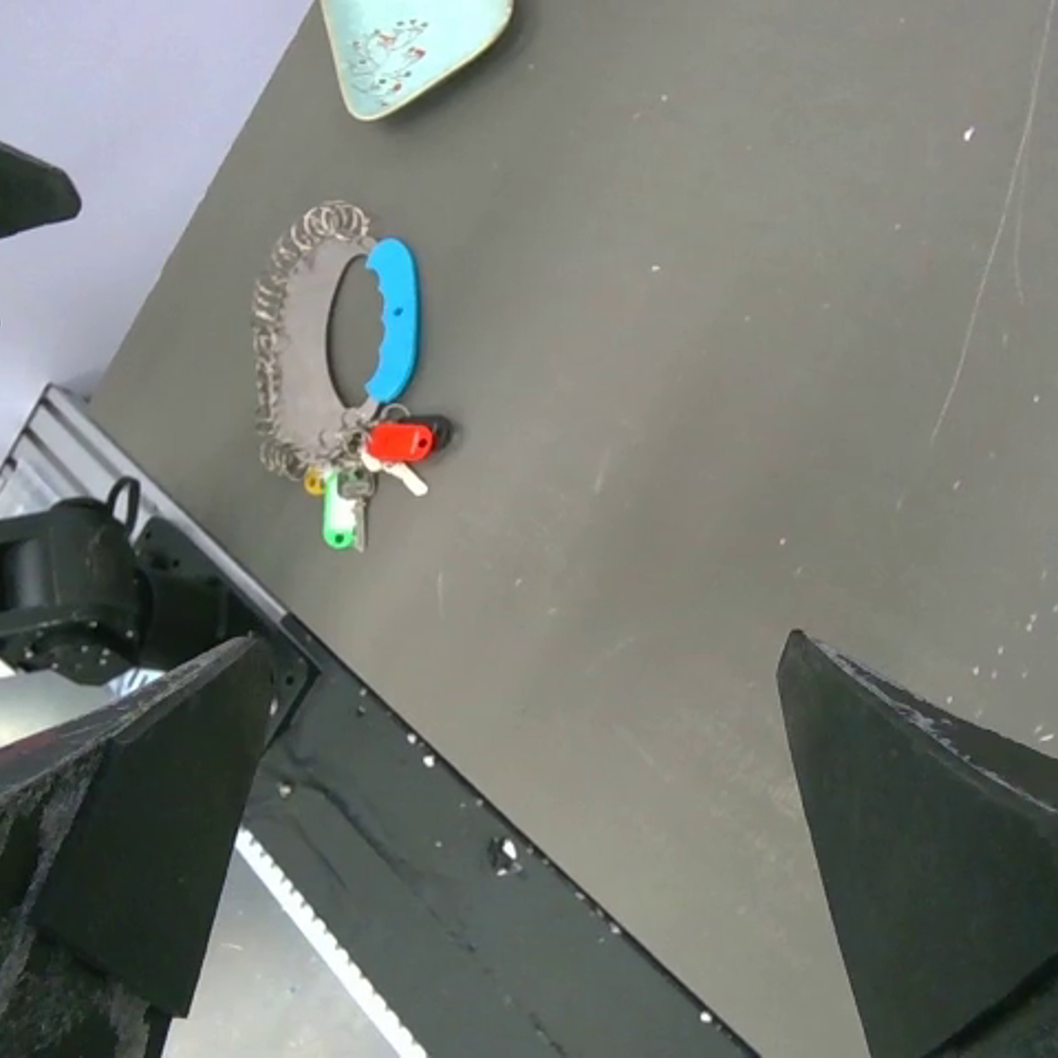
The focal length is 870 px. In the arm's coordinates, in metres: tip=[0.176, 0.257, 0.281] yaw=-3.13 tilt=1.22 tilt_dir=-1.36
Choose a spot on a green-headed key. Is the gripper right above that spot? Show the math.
Green-headed key: pixel (342, 523)
Going straight down, the gripper lands at: (821, 741)
Error right in the image ≈ -0.272 m
Error up in the image ≈ 0.136 m
Image right, in the arm's axes = (cos(yaw), sin(yaw)) = (cos(-3.13), sin(-3.13)) = (-1.000, -0.012)
Image up, in the arm's axes = (-sin(yaw), cos(yaw)) = (0.012, -1.000)
Move = error right × image right + error up × image up = -0.272 × (-1.000, -0.012) + 0.136 × (0.012, -1.000) = (0.274, -0.133) m
Goal = tip + move = (0.176, 0.257) + (0.274, -0.133) = (0.450, 0.124) m
Distance to move = √(0.274² + (-0.133)²) = 0.305 m
Lined up (within 0.02 m)? 0.305 ≥ 0.02, so no
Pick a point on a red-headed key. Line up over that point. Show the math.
Red-headed key: pixel (404, 441)
Going straight down, the gripper lands at: (821, 741)
Error right in the image ≈ -0.220 m
Error up in the image ≈ 0.176 m
Image right, in the arm's axes = (cos(yaw), sin(yaw)) = (cos(-3.13), sin(-3.13)) = (-1.000, -0.012)
Image up, in the arm's axes = (-sin(yaw), cos(yaw)) = (0.012, -1.000)
Move = error right × image right + error up × image up = -0.220 × (-1.000, -0.012) + 0.176 × (0.012, -1.000) = (0.222, -0.173) m
Goal = tip + move = (0.176, 0.257) + (0.222, -0.173) = (0.398, 0.084) m
Distance to move = √(0.222² + (-0.173)²) = 0.281 m
Lined up to begin with (within 0.02 m)? 0.281 ≥ 0.02, so no
